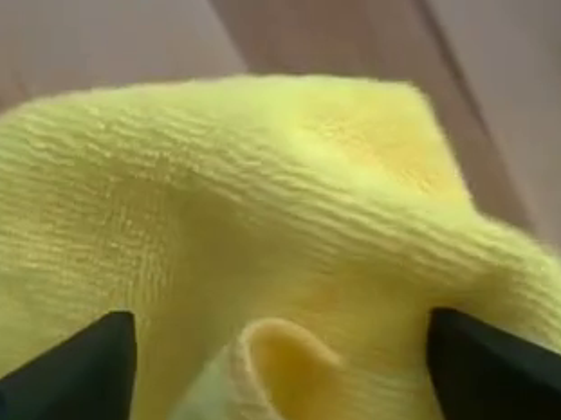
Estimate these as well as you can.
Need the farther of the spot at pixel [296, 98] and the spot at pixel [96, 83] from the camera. The spot at pixel [96, 83].
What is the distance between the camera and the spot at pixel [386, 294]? 0.103 m.
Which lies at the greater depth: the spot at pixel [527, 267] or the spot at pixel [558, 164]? The spot at pixel [558, 164].
